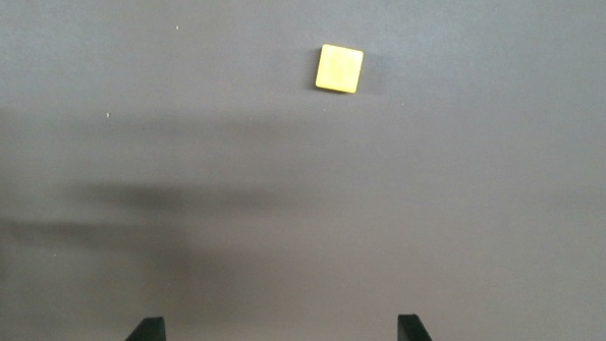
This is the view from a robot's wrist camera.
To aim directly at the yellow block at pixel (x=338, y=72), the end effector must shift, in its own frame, up.
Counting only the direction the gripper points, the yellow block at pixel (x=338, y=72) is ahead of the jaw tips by 13 in.
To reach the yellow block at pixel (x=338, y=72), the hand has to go right.
